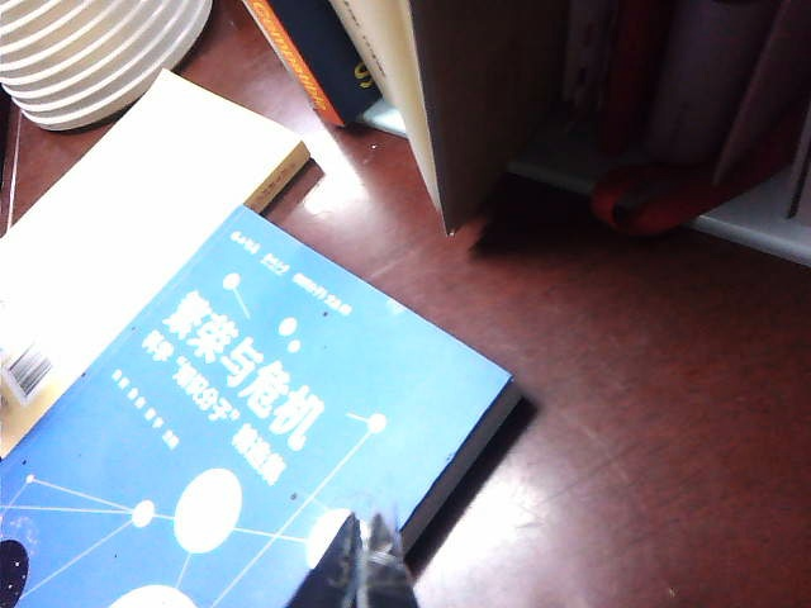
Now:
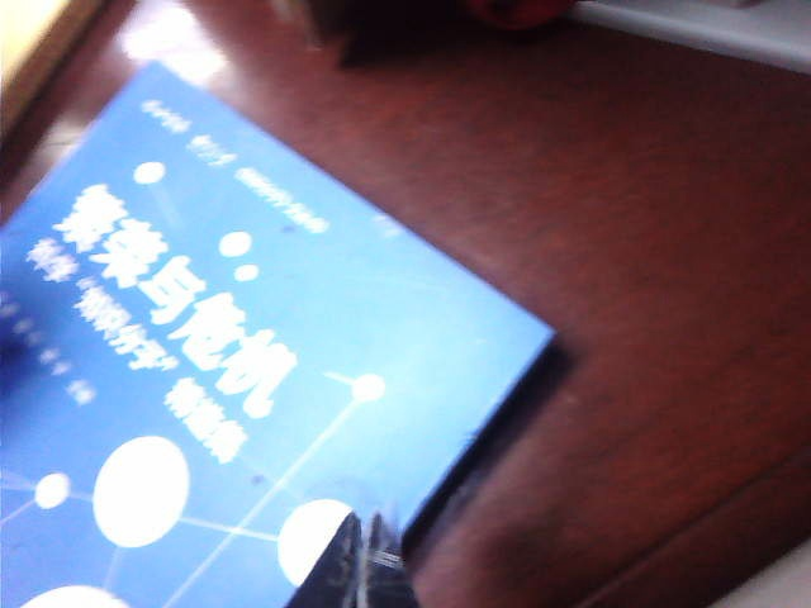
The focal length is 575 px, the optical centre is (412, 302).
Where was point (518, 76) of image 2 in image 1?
[634, 272]
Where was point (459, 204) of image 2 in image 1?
[571, 379]
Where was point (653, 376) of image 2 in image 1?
[749, 578]
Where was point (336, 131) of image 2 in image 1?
[468, 300]
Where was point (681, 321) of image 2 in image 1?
[780, 526]
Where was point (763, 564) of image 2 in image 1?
out of view
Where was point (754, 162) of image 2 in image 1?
out of view
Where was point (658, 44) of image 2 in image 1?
[768, 258]
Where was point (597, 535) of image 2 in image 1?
out of view
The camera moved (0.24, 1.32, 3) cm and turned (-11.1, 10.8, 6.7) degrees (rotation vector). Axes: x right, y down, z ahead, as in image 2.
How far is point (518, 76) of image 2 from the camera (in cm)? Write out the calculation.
In image 1: (634, 272)
Lens distortion: small
Without the rotation = (634, 272) rotated by (11.1, -10.8, -6.7) degrees = (510, 143)
Parallax in y = 143 − 76 = 67 px
Pixels from centre = 143 − 302 = -159 px
Depth = (focal length × move down − pixels from centre × move ahead) ÷ parallax = (575 × 1.32 − (-159) × 3) ÷ 67 = (759 − (-477)) ÷ 67 = 1236 ÷ 67 = 18.4 cm
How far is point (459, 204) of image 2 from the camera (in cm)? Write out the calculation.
In image 1: (571, 379)
Lens distortion: small
Without the rotation = (571, 379) rotated by (11.1, -10.8, -6.7) degrees = (459, 254)
Parallax in y = 254 − 204 = 50 px
Pixels from centre = 254 − 302 = -48 px
Depth = (focal length × move down − pixels from centre × move ahead) ÷ parallax = (575 × 1.32 − (-48) × 3) ÷ 50 = (759 − (-144)) ÷ 50 = 903 ÷ 50 = 18.1 cm
